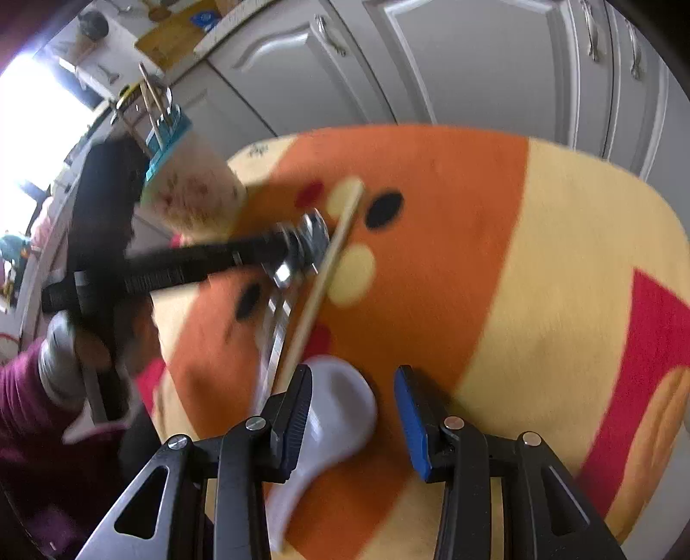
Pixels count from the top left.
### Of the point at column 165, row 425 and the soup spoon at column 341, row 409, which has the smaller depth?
The soup spoon at column 341, row 409 is in front.

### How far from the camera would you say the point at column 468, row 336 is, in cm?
It's about 12.3 cm away.

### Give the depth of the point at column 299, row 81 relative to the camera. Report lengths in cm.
That's 46.1 cm.

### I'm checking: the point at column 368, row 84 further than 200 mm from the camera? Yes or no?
Yes.

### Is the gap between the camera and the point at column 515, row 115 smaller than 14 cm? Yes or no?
No.

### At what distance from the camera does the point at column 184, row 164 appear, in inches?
It's 7.5 in away.

